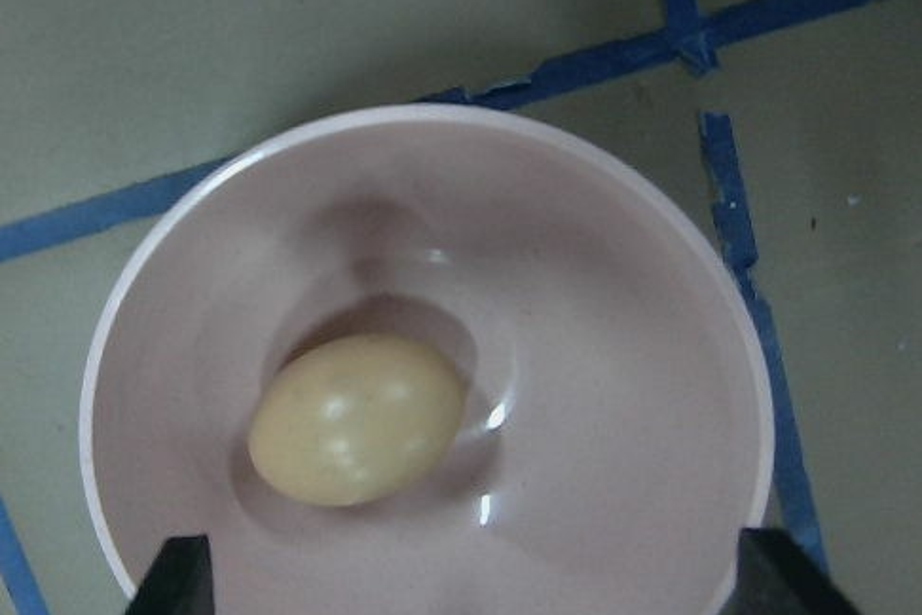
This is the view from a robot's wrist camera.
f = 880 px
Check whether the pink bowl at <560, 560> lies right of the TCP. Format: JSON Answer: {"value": true}
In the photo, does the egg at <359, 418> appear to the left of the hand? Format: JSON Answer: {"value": true}
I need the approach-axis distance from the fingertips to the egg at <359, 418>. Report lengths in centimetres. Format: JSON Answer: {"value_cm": 6.4}
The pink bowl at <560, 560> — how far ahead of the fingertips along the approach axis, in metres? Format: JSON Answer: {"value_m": 0.064}
